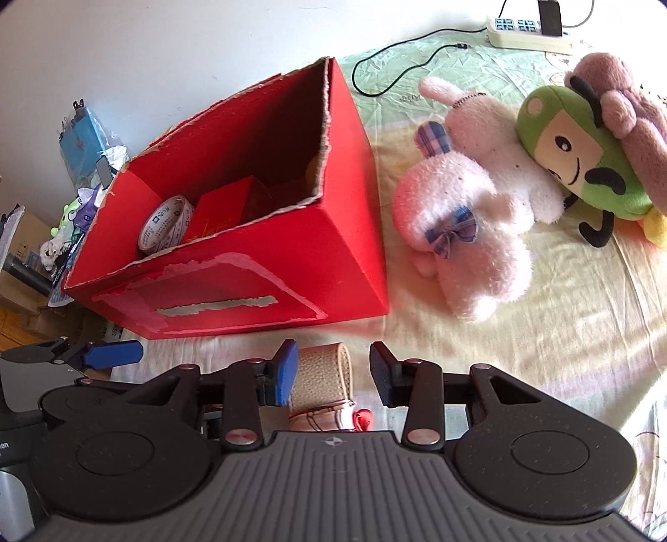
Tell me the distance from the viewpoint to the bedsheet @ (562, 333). 16 cm
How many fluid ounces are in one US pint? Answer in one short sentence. One US pint contains 16 US fluid ounces.
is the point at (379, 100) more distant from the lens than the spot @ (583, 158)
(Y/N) Y
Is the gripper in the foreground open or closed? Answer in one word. Open
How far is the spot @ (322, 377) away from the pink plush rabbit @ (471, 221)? 13 cm
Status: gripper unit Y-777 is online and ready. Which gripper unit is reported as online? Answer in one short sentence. Gripper unit Y-777 is reported as online.
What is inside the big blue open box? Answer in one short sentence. The big open box is red, not blue, and it holds a roll of tape and a smaller red box.
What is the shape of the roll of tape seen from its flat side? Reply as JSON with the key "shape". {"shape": "ring"}
